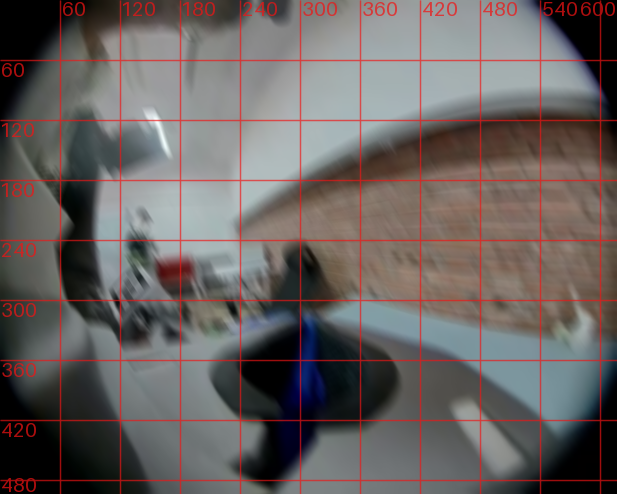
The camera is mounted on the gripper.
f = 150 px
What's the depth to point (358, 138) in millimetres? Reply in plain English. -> About 471 millimetres from the camera.
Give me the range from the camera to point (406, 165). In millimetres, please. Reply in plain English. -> Close to 465 millimetres.
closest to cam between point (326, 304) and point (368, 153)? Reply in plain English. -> That's point (368, 153).
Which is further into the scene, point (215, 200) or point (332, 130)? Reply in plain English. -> Point (215, 200).
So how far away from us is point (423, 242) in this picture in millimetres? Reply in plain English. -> About 455 millimetres from the camera.
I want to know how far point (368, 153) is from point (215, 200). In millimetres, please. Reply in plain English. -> I get 3673 millimetres.
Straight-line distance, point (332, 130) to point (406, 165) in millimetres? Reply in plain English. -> Straight line: 360 millimetres.
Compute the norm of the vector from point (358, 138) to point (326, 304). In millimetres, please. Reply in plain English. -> That's roughly 912 millimetres.
